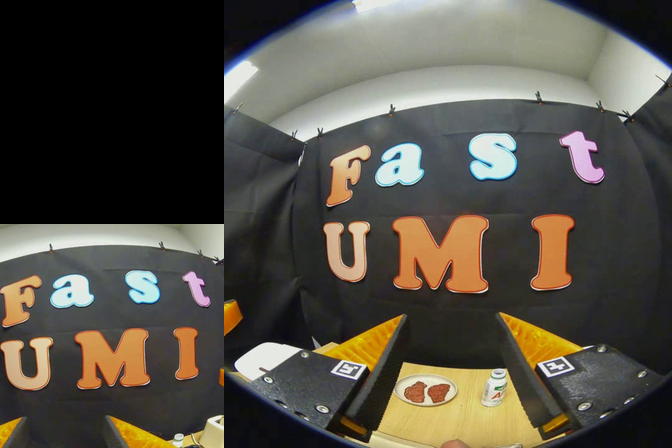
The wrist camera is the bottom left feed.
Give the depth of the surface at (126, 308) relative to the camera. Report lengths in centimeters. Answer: I'd estimate 79.9 cm.
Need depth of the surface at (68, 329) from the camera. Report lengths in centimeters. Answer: The depth is 76.4 cm.
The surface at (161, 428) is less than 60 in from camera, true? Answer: yes
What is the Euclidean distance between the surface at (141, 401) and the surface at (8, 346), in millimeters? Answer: It's about 773 mm.
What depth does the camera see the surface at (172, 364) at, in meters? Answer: It's roughly 0.755 m from the lens.
